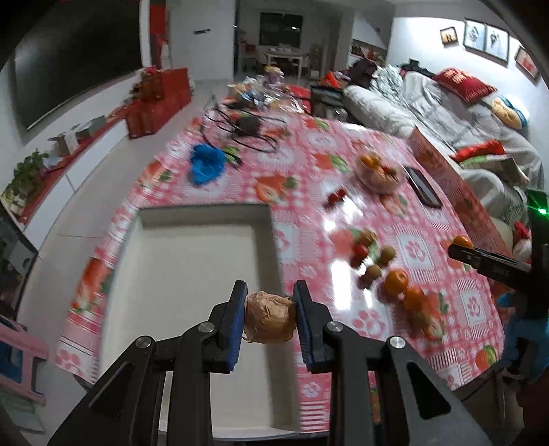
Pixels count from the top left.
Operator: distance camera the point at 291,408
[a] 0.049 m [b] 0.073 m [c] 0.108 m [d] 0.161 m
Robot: [d] 0.161 m
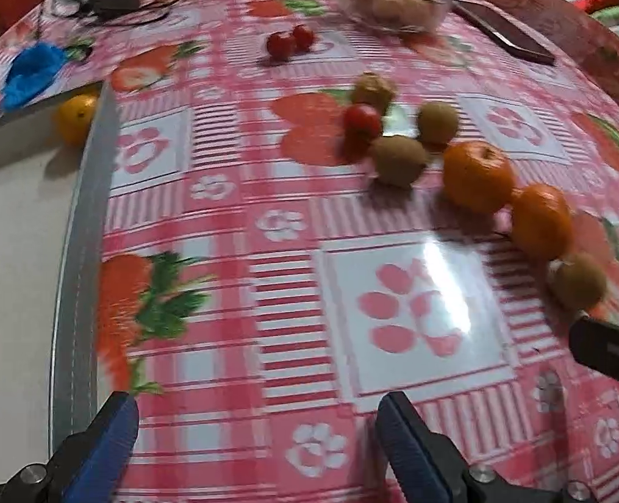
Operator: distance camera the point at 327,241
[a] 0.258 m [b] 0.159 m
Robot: [b] 0.159 m
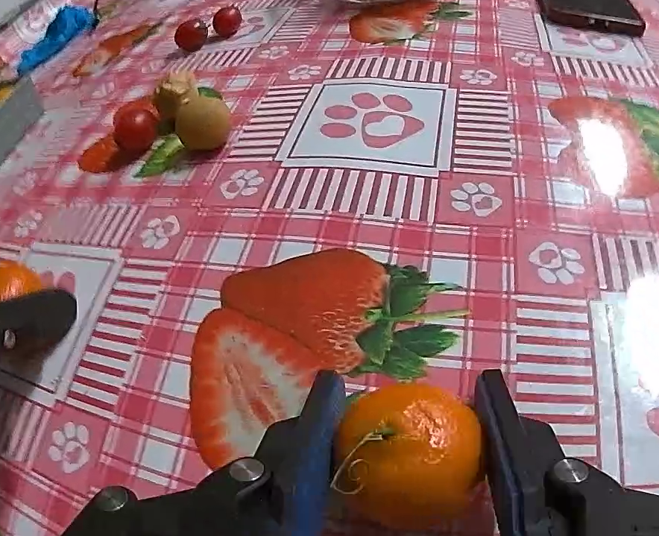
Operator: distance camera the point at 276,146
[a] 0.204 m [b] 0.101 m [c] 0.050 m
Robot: [a] 0.204 m
